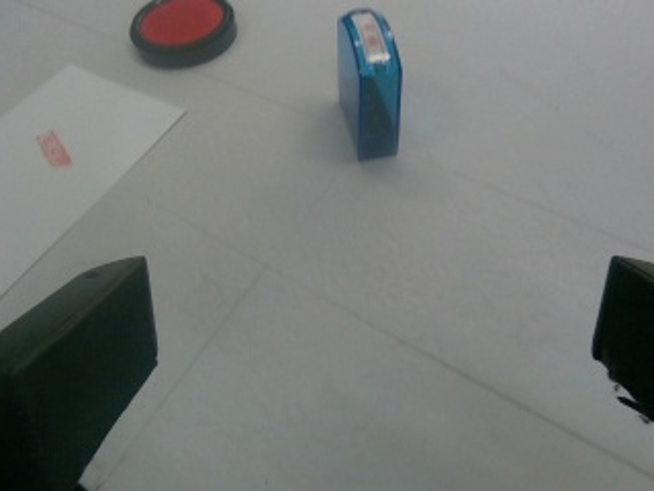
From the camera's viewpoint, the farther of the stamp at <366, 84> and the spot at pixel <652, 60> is the spot at pixel <652, 60>.
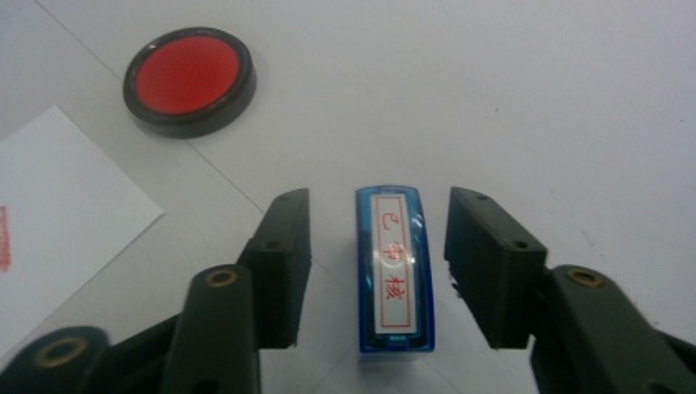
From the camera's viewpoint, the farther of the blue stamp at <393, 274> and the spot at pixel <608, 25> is the spot at pixel <608, 25>.
